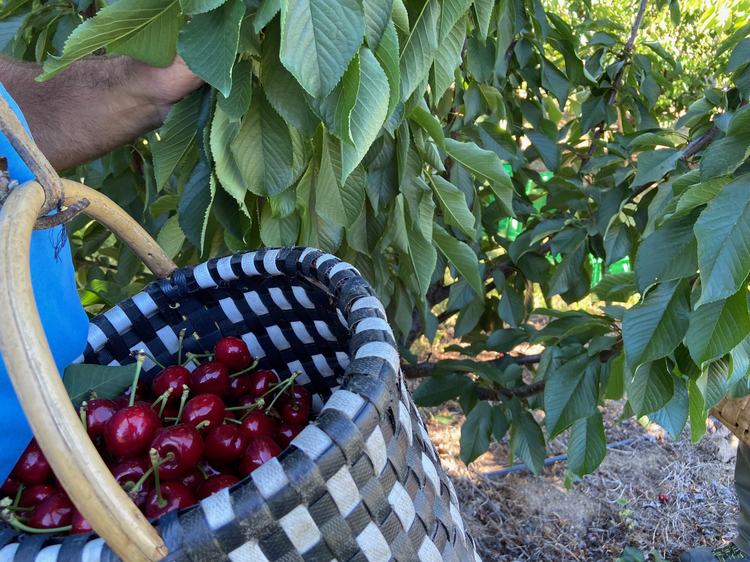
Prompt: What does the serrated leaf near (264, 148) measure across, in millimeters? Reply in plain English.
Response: The true width of the serrated leaf near (264, 148) is 57 millimeters.

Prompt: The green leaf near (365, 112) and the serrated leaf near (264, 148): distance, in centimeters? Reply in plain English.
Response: The vector from the green leaf near (365, 112) to the serrated leaf near (264, 148) has a length of 12.9 centimeters.

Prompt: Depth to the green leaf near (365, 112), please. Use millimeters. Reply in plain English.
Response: From the viewpoint of this photo, the green leaf near (365, 112) is 678 millimeters away.

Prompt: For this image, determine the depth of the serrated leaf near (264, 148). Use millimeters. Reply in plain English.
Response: From the lens, the serrated leaf near (264, 148) is about 762 millimeters away.

